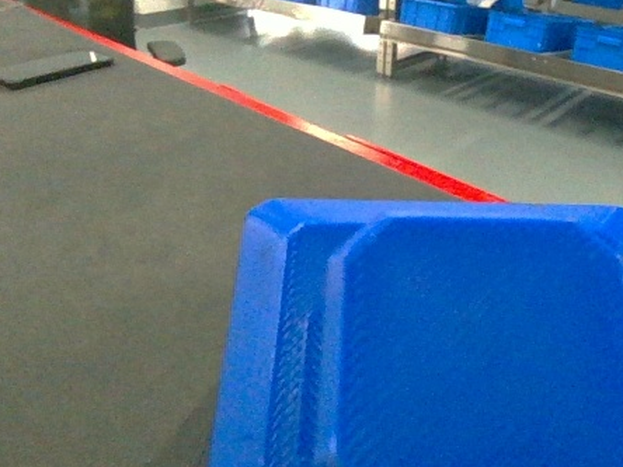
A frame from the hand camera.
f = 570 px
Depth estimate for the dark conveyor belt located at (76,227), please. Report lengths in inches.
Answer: The depth is 20.7 in.
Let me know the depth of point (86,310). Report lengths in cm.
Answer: It's roughly 42.7 cm from the lens.
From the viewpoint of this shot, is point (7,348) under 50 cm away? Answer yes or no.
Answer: yes
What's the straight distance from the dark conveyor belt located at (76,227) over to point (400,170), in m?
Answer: approx 0.328 m
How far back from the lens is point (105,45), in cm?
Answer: The camera is 103.7 cm from point (105,45).
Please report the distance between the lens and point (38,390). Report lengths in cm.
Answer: Close to 36.2 cm.
